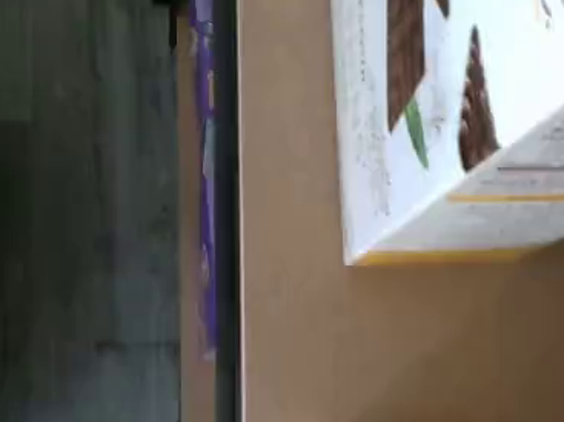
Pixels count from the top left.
shallower of the spot at x=285, y=138 and the spot at x=137, y=323 ... the spot at x=285, y=138
the spot at x=540, y=137 z-depth ... 136 mm
camera depth of the spot at x=463, y=273 ... 273 mm
depth at the spot at x=53, y=13 ... 1032 mm
sensor-to-spot at x=20, y=365 distance ... 946 mm
